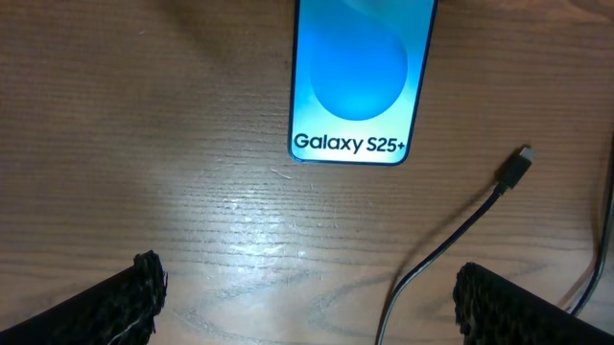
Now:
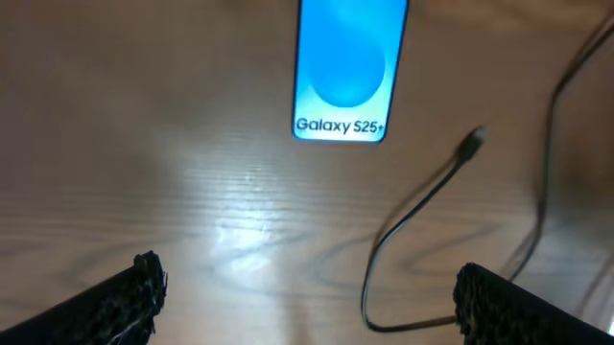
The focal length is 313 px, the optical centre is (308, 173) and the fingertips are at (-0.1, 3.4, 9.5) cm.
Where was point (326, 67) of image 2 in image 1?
[331, 71]
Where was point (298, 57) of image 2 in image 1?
[297, 58]
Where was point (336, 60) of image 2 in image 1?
[345, 62]
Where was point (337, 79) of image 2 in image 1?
[346, 85]
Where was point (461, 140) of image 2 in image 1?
[503, 161]
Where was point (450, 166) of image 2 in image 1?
[489, 192]
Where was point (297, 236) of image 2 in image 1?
[297, 275]
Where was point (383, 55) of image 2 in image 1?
[406, 56]
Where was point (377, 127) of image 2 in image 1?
[397, 146]
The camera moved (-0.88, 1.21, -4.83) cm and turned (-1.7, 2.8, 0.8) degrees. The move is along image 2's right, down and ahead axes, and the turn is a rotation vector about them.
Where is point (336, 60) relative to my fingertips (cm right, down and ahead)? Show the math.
In image 1: (345, 62)
Lens distortion: small
Without the rotation = (345, 62) rotated by (1.7, -2.8, -0.8) degrees = (328, 52)
Parallax in x = 328 − 336 = -8 px, too small to triangulate
Depth by eye ≈ 21.8 cm
Right of the camera = (x − centre x) × depth ÷ focal length = (336 − 308) × 21.8 ÷ 313 = 2.0 cm
Down from the camera = (y − centre y) × depth ÷ focal length = (60 − 173) × 21.8 ÷ 313 = -7.9 cm
From the fingertips = (right, down, depth) − fingertips = (2.0, -7.9, 21.8) − (-0.1, 3.4, 9.5) = (2.1, -11.3, 12.3) cm
Between the fingers? no
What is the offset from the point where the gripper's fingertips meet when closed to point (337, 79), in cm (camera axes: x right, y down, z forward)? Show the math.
In image 1: (346, 85)
Lens distortion: small
Without the rotation = (346, 85) rotated by (1.7, -2.8, -0.8) degrees = (330, 75)
Parallax in x = 330 − 337 = -7 px, too small to triangulate
Depth by eye ≈ 22.3 cm
Right of the camera = (x − centre x) × depth ÷ focal length = (337 − 308) × 22.3 ÷ 313 = 2.1 cm
Down from the camera = (y − centre y) × depth ÷ focal length = (79 − 173) × 22.3 ÷ 313 = -6.7 cm
From the fingertips = (right, down, depth) − fingertips = (2.1, -6.7, 22.3) − (-0.1, 3.4, 9.5) = (2.2, -10.1, 12.8) cm
Between the fingers? no
